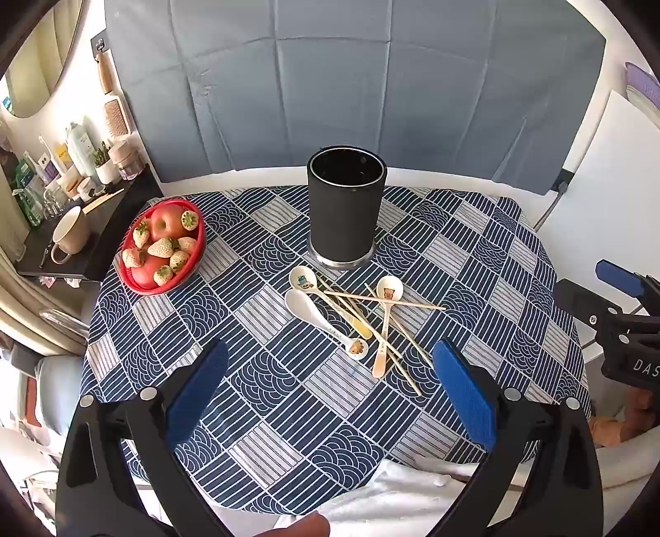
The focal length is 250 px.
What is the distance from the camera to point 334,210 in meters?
0.320

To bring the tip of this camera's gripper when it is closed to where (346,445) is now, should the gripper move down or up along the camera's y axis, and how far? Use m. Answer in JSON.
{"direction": "down", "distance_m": 0.187}

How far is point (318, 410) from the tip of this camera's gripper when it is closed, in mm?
218

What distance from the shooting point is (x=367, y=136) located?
1.617 feet

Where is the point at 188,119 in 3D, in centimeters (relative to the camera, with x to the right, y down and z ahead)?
(-31.0, -33.1, 42.8)

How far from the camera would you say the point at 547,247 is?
0.667 metres

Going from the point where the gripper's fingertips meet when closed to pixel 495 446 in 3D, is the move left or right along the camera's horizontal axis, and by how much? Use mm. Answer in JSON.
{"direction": "right", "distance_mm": 46}

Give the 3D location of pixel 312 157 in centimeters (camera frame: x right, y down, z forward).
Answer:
(-2.2, -15.3, 32.6)

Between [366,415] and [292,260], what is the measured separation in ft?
0.878

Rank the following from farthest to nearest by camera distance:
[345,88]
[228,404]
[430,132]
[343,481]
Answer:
[430,132] → [345,88] → [228,404] → [343,481]

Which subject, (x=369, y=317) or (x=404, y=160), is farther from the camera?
(x=404, y=160)

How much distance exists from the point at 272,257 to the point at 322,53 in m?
0.388

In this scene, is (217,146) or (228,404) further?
(217,146)

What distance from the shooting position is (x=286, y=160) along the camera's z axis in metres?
0.549

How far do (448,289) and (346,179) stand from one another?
0.247m

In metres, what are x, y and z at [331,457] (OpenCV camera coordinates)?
(0.003, 0.235, 0.255)

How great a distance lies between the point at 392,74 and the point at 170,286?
1.741ft

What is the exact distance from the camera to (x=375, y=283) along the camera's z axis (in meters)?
0.398

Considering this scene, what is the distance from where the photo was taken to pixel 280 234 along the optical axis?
17.67 inches

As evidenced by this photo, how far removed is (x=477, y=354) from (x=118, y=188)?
2.773ft

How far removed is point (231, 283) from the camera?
0.395 metres

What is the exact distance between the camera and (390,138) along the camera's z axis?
49.5cm

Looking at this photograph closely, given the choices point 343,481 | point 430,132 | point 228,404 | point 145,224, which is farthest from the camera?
point 430,132

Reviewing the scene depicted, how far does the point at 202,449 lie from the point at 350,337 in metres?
0.268

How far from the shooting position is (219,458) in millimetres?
243

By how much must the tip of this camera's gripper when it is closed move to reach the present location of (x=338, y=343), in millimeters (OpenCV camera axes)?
(13, 69, 213)
